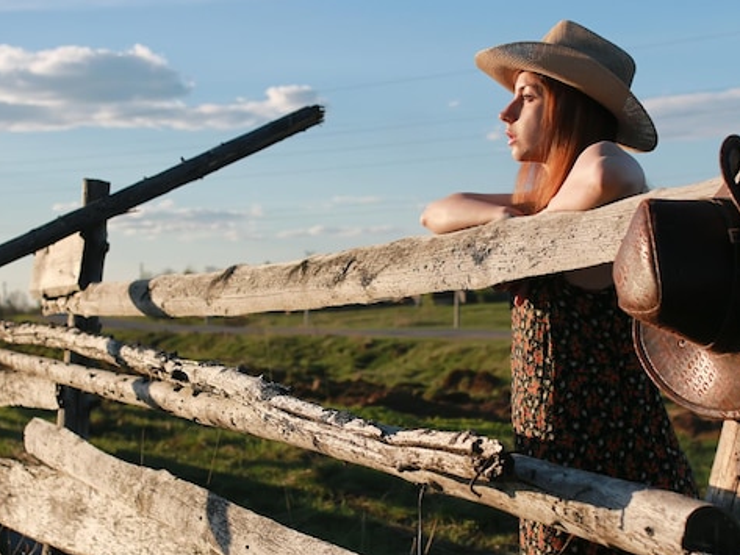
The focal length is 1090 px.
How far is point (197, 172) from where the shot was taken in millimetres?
5502

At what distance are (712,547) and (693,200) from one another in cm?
57

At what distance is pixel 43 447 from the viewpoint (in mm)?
4623

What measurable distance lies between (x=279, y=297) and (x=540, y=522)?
122 centimetres

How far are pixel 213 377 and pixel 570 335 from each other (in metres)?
1.36

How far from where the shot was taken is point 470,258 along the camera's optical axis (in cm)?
240

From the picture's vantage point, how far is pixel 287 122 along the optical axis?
5657mm

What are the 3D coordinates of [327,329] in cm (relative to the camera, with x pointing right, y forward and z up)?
(-77, 1999, -95)

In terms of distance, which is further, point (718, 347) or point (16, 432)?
point (16, 432)

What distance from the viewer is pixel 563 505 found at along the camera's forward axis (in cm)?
211

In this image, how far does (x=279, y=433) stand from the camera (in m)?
2.98

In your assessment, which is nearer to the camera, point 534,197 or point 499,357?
point 534,197

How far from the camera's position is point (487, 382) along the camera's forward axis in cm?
1263

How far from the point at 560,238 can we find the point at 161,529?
1.96 meters

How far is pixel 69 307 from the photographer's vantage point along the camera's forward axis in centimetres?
504

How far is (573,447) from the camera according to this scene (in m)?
2.46

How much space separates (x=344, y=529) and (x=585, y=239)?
4014 mm

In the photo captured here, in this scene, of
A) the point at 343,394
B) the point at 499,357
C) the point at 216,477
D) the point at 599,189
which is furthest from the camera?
the point at 499,357

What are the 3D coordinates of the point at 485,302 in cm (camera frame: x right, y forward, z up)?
(314, 2977, -68)

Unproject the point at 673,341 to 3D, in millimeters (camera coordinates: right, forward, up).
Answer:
(544, 1982, -115)

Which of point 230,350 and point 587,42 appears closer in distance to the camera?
point 587,42

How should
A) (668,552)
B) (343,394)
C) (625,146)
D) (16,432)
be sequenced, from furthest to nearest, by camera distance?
(343,394), (16,432), (625,146), (668,552)

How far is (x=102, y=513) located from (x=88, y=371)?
72 cm
